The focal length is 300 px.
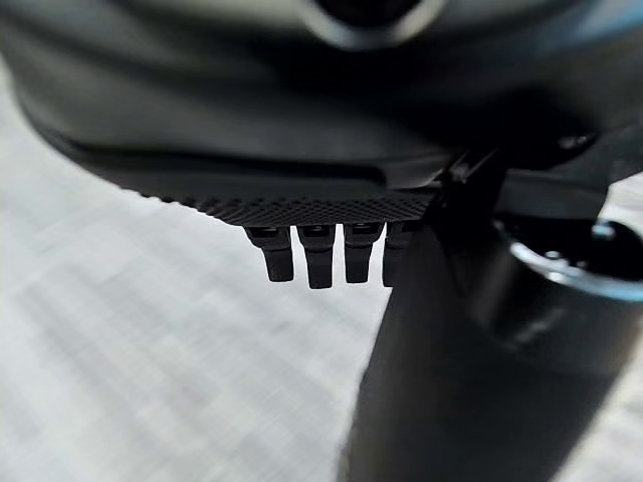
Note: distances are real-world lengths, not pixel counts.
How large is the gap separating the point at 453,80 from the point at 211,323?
2.121 feet

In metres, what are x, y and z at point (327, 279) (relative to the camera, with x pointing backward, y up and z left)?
(-0.180, -0.016, 0.005)

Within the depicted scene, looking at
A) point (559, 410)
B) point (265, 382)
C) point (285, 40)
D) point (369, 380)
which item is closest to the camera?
point (285, 40)

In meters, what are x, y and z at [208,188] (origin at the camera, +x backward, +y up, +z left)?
(-0.073, 0.015, 0.031)

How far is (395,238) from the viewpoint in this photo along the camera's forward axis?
0.416 ft

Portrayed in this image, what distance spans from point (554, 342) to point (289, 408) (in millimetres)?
556

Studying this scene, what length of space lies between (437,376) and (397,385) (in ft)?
0.057

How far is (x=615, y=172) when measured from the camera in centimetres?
6.4

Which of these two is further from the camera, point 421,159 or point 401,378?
point 401,378

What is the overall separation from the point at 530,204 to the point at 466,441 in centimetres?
7.0

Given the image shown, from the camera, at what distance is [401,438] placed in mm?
105

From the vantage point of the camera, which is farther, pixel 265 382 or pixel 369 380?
pixel 265 382

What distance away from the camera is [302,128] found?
0.185 ft

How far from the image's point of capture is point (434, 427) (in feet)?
0.313

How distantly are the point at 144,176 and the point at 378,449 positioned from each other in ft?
0.396

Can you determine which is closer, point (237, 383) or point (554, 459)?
point (554, 459)

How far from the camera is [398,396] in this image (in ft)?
0.326

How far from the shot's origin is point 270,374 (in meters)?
0.566

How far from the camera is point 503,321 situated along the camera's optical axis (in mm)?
64

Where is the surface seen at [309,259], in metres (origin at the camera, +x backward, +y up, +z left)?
(-0.164, -0.004, 0.014)

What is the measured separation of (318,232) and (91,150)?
0.087 m

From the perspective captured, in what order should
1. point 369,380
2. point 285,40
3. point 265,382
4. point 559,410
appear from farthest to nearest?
point 265,382 → point 369,380 → point 559,410 → point 285,40

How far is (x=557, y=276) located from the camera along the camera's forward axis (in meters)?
0.057
